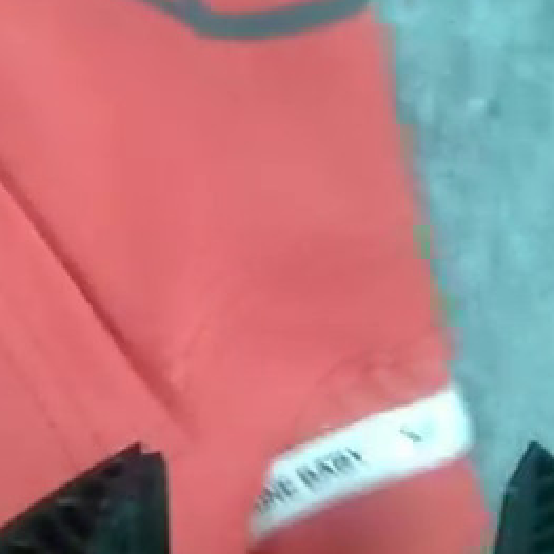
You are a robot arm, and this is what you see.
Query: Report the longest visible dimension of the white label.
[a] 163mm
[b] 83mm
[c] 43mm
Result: c
